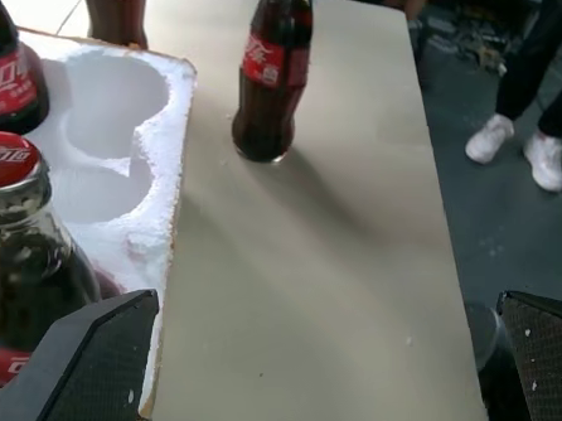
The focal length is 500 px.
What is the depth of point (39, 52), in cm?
29.6
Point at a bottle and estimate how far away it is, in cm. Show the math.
Position in the image: (274, 72)
Edge pixels: (244, 57), (308, 66)
Size in the image = sqrt((308 - 244)^2 + (66 - 57)^2) = 65 px
True size: about 4.7 cm
Distance = focal length * true size / size in the image = 500 * 4.7 / 65 = 36.2 cm
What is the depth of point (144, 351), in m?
0.094
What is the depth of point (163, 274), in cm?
22.5
